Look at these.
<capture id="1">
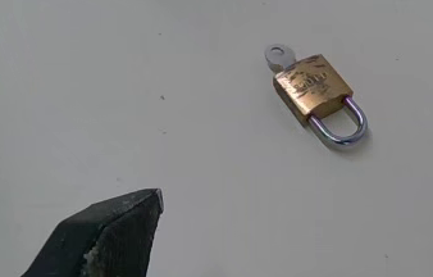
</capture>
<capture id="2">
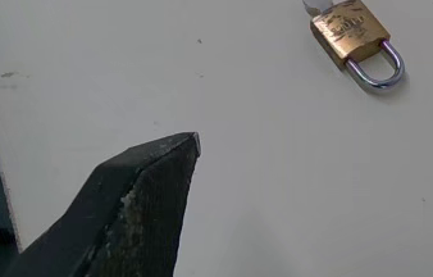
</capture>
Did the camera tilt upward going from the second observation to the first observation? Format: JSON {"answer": "yes"}
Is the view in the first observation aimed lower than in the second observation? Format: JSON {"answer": "no"}
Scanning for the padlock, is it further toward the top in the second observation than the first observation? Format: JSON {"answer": "yes"}
